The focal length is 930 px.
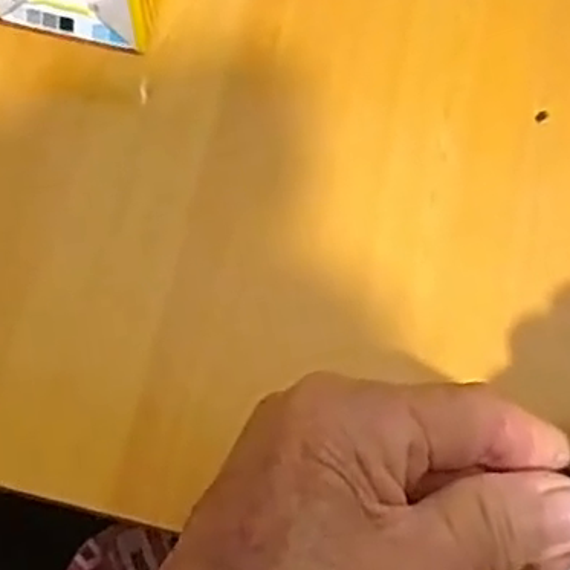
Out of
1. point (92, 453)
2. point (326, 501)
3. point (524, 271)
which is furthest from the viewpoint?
point (524, 271)

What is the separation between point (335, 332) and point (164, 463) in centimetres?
7.0

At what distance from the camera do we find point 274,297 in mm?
314

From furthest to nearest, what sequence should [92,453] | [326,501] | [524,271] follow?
[524,271] → [92,453] → [326,501]

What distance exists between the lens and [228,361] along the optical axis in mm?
306

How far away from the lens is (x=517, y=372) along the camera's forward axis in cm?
31.4

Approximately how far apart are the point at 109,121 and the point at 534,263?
0.159 metres

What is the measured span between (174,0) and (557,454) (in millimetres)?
220

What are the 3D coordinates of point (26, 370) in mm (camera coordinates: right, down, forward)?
(-83, 28, 299)

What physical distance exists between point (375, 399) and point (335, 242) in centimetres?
10.2

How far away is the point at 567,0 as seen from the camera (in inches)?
14.61

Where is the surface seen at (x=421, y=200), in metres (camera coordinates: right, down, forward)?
(0.048, -0.030, 0.332)

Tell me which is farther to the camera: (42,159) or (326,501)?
(42,159)

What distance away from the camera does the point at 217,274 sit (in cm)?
31.7

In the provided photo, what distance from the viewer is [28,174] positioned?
12.85 inches

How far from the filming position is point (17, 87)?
0.338m

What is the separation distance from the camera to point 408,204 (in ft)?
1.087

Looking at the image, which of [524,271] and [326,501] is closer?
[326,501]

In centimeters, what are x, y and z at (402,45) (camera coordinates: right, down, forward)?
(4.5, -9.3, 35.9)

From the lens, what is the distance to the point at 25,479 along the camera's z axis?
291mm

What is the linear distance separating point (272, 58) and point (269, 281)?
3.65 inches

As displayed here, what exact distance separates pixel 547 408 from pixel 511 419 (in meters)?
0.069

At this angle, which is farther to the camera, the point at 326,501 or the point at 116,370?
the point at 116,370
